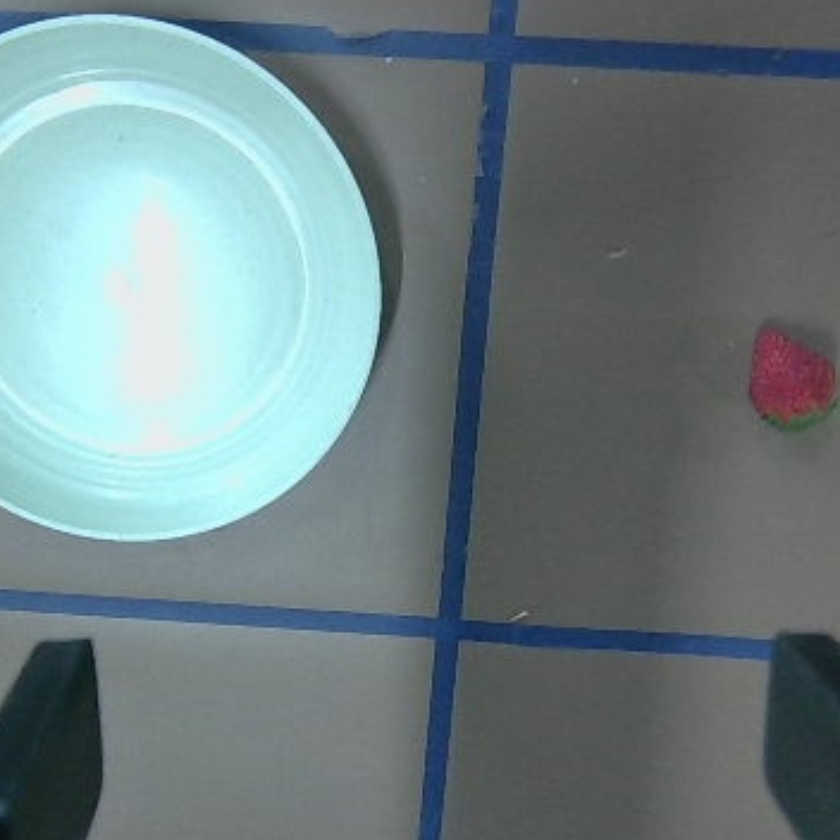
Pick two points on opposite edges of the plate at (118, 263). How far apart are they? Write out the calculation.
True size: about 19.5 cm
Edge pixels: (116, 17), (116, 538)
Size in the image = 538 - 17 = 521 px
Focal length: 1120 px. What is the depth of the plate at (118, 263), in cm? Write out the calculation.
Distance from the camera = focal length * true size / size in the image = 1120 * 19.5 / 521 = 41.9 cm
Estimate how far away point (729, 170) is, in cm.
41.5
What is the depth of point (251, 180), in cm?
41.6
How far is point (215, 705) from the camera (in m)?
0.490
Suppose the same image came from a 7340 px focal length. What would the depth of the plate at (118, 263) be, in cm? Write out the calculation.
Distance from the camera = focal length * true size / size in the image = 7340 * 19.5 / 521 = 274.7 cm
